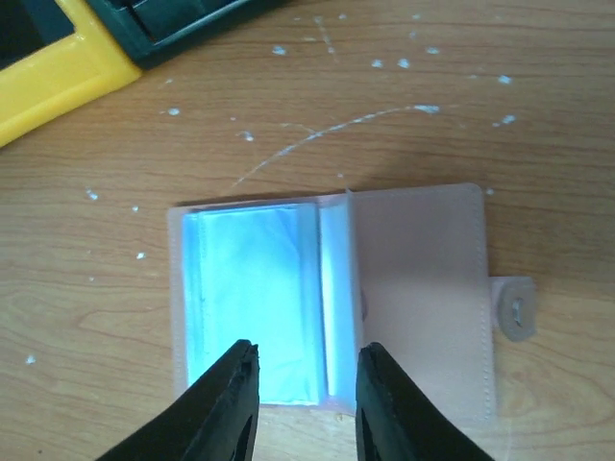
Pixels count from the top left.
Prompt: Please report the distance between the lens and the spot at <485, 337>. Measure in mm. Roughly is fine.
Response: 166 mm

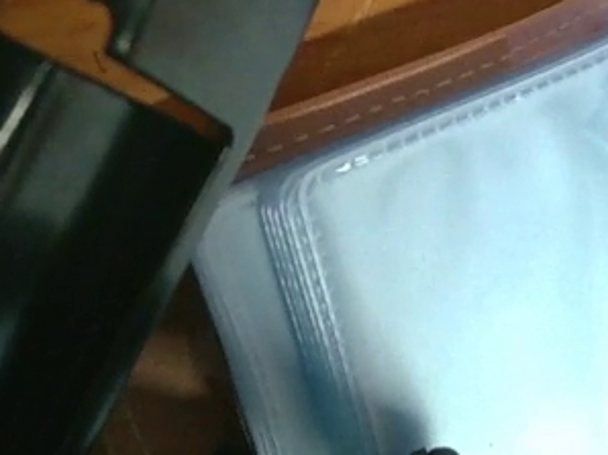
Prompt: Please report the distance between the lens and the spot at <260, 258>. Measure in mm. Roughly is fine.
Response: 85 mm

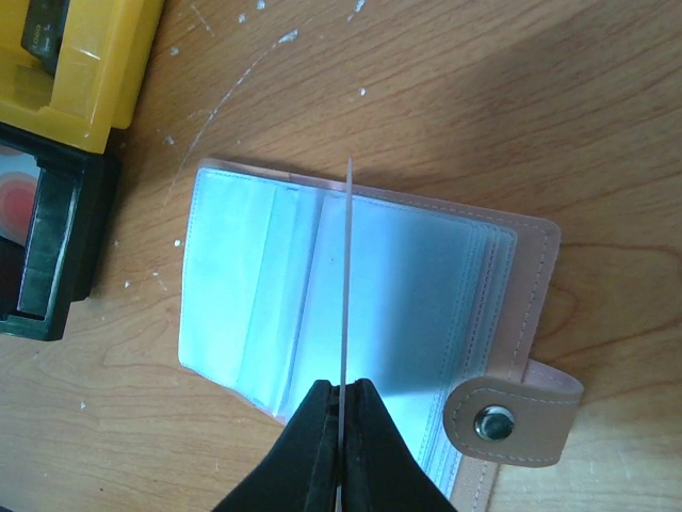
Prompt: Please report the distance between the lens and the spot at <48, 494>. Measure in mm. Roughly is fine.
Response: 325 mm

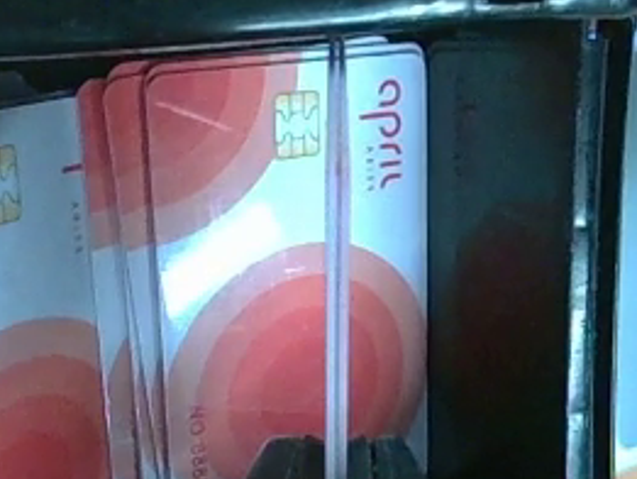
Prompt: Please report the distance between the lens and the spot at <499, 331>. Measure in mm. Roughly is fine.
Response: 168 mm

